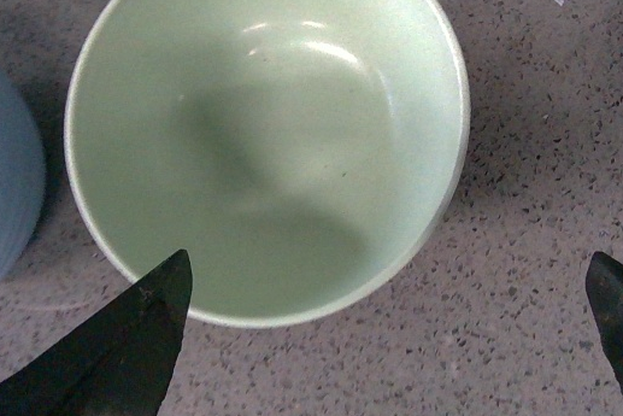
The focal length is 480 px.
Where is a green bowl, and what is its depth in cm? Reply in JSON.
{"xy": [265, 124], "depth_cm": 20.8}
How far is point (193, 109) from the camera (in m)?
0.203
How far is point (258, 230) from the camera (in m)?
0.201
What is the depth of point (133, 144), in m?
0.175
